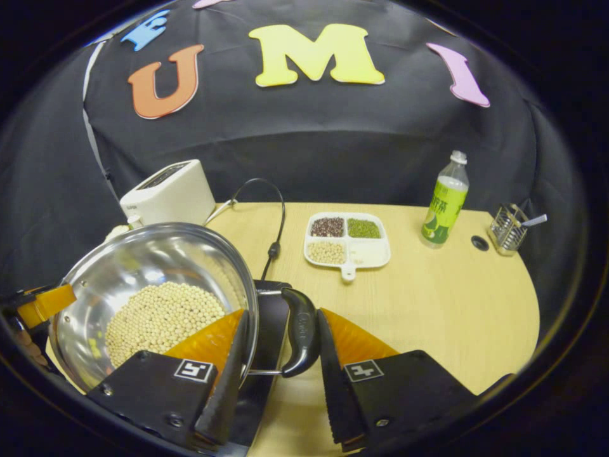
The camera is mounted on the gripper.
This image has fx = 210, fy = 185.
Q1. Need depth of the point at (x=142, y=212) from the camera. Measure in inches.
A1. approx. 10.8 inches

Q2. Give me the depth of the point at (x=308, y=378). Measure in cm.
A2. approx. 18.1 centimeters

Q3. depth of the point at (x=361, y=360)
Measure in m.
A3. approx. 0.076 meters

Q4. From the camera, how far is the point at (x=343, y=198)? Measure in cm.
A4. approx. 63.3 centimeters

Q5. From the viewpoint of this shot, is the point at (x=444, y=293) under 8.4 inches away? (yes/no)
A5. no

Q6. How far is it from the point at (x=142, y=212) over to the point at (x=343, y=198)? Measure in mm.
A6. approx. 547 millimeters

